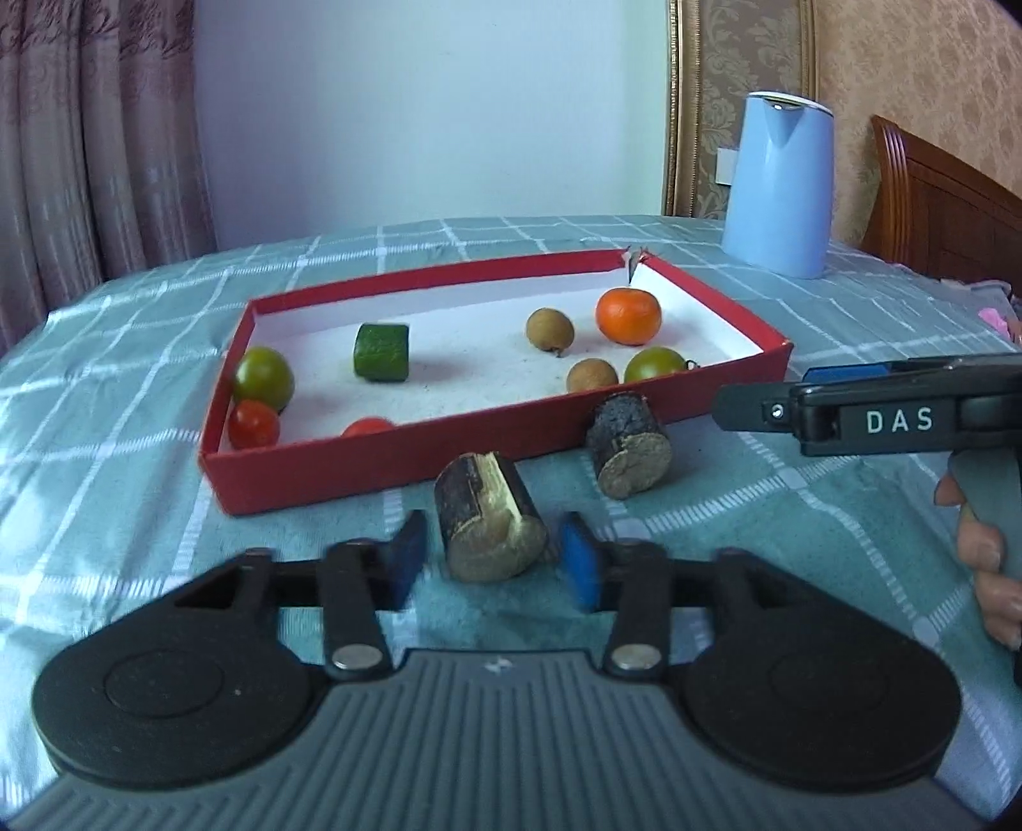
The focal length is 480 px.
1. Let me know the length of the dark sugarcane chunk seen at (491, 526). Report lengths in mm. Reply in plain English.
The longest visible dimension of the dark sugarcane chunk seen at (491, 526) is 42 millimetres.
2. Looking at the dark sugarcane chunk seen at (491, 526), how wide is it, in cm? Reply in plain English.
A grasp on the dark sugarcane chunk seen at (491, 526) requires a jaw opening of about 2.9 centimetres.
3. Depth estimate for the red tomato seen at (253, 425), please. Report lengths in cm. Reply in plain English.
From the lens, the red tomato seen at (253, 425) is about 20.1 centimetres away.
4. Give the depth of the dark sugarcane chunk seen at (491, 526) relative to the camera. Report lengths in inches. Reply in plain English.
Relative to the camera, the dark sugarcane chunk seen at (491, 526) sits at a depth of 5.4 inches.
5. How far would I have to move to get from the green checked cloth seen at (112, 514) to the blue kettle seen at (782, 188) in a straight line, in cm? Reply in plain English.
Going straight from the green checked cloth seen at (112, 514) to the blue kettle seen at (782, 188) covers 67.6 centimetres.
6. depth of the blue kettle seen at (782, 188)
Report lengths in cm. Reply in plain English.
The blue kettle seen at (782, 188) appears at a camera distance of 45.4 centimetres.
